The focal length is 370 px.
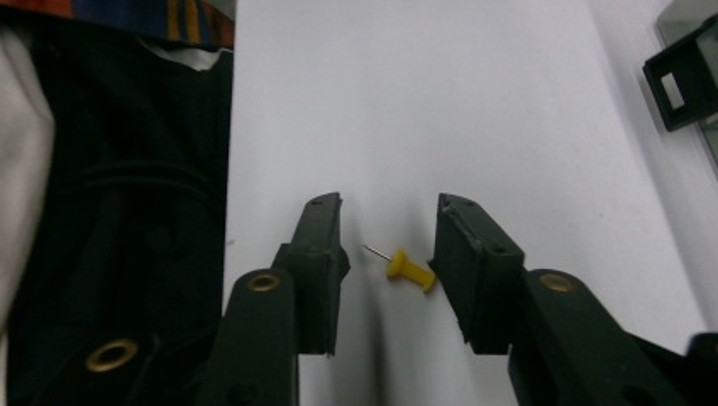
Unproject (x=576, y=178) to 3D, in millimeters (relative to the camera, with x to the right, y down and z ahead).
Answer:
(73, -8, 122)

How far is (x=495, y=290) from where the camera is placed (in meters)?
0.07

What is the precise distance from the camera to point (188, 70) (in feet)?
0.77

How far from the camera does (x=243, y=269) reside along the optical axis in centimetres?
11.4

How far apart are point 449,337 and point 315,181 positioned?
0.208ft

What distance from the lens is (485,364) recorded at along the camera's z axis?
0.343 ft

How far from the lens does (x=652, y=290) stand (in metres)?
0.11

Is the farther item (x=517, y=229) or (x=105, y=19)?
(x=105, y=19)

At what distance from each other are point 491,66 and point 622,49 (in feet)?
0.17

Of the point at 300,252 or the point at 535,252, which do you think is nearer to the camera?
the point at 300,252

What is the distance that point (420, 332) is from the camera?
0.353 feet

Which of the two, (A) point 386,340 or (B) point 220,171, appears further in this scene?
(B) point 220,171

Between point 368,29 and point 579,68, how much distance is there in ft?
0.27

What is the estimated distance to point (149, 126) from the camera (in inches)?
7.38

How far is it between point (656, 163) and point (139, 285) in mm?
217

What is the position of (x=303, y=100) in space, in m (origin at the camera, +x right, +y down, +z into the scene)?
(-0.020, -0.037, 0.132)

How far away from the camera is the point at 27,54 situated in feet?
0.60

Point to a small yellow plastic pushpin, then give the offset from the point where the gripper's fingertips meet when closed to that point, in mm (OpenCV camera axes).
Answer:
[408, 271], offset (6, 14, -2)
